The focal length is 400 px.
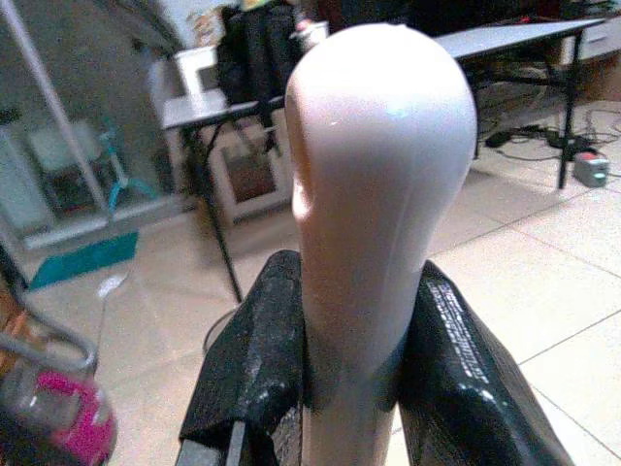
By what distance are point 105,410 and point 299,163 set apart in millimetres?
1159

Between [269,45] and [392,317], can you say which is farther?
[269,45]

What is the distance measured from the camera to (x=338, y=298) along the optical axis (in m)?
0.059

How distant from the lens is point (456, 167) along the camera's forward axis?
0.199 feet

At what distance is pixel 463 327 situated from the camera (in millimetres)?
63

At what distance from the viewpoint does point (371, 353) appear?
0.213 ft

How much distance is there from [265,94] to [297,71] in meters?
1.090

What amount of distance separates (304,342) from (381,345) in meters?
0.014

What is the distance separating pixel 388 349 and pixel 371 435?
0.028 m

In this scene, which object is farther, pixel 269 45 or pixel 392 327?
pixel 269 45

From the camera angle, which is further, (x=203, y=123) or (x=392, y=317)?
(x=203, y=123)

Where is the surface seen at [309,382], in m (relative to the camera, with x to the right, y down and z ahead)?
(-0.001, 0.028, 0.074)

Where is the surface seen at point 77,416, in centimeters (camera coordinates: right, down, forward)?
(-55.5, 43.3, 92.1)

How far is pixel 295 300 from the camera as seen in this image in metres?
0.069

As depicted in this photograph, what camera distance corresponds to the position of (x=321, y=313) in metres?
0.063

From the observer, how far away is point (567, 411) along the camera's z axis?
864mm

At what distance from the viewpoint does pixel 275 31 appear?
103.0 centimetres

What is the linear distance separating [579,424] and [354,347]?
3.377 ft

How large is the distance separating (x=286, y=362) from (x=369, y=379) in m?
0.018

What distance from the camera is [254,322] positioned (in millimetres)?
65

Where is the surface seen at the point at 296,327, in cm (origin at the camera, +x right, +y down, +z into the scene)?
(-0.3, 1.6, 6.5)
